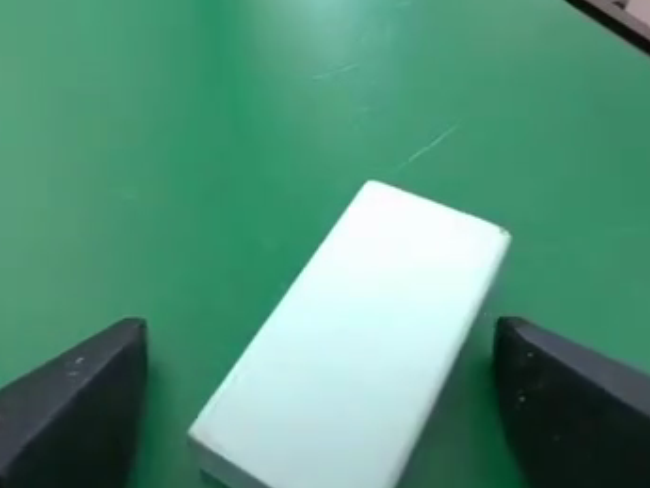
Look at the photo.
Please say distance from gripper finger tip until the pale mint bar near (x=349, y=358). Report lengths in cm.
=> Close to 2.0 cm.
